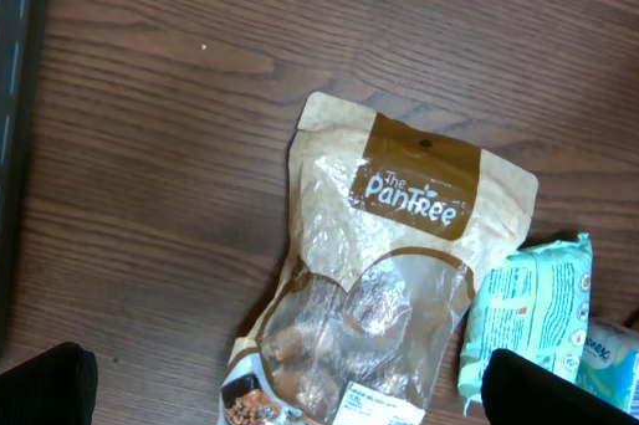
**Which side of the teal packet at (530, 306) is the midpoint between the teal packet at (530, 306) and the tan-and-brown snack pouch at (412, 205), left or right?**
Left.

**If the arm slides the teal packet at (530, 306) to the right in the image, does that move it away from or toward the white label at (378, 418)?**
Away from.

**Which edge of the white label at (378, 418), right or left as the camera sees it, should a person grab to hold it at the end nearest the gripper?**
Left.

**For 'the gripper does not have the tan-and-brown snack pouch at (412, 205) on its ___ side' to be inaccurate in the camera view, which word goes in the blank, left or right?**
Right.

